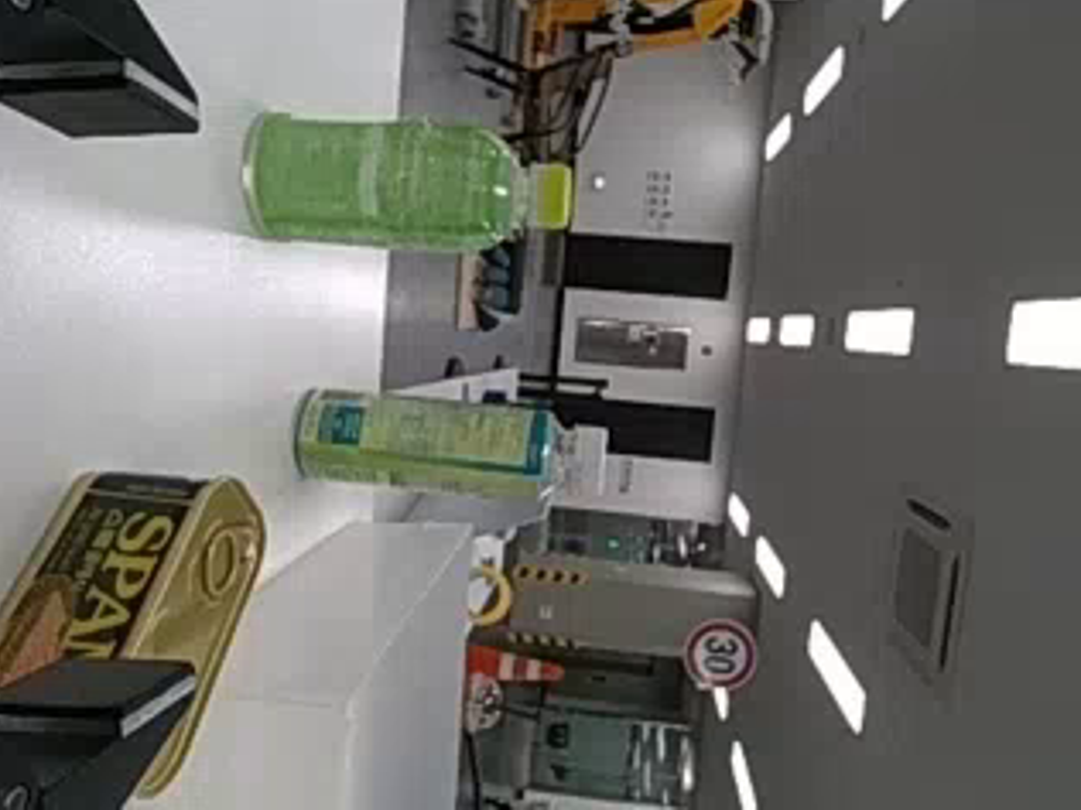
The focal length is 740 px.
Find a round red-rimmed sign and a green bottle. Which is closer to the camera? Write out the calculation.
Round red-rimmed sign: pixel (720, 657), depth ~ 470.3 cm
Green bottle: pixel (412, 186), depth ~ 34.4 cm
Depths: 34.4 < 470.3
Closer: green bottle
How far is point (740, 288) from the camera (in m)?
10.23
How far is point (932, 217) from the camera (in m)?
4.43
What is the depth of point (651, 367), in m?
10.47
